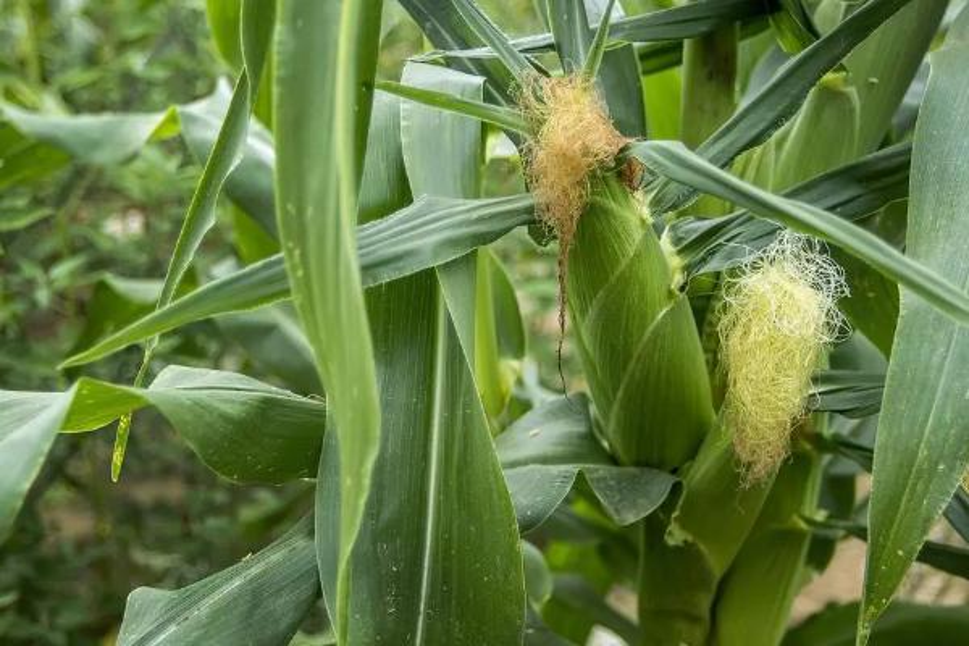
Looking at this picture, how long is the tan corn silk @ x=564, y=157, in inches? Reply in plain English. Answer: Measured along its longest side, the tan corn silk @ x=564, y=157 is about 6.2 in.
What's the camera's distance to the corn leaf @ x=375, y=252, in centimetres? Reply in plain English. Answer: The corn leaf @ x=375, y=252 appears at a camera distance of 88.3 cm.
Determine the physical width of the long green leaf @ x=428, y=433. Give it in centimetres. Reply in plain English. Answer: The breadth of the long green leaf @ x=428, y=433 is about 9.5 cm.
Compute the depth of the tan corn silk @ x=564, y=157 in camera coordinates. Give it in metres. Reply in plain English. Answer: The distance between the lens and the tan corn silk @ x=564, y=157 is 0.905 m.
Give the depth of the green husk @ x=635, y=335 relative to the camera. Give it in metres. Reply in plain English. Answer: Looking through the camera, the green husk @ x=635, y=335 is about 1.006 m away.
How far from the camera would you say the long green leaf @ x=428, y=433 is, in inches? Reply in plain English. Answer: From the lens, the long green leaf @ x=428, y=433 is about 37.9 in away.
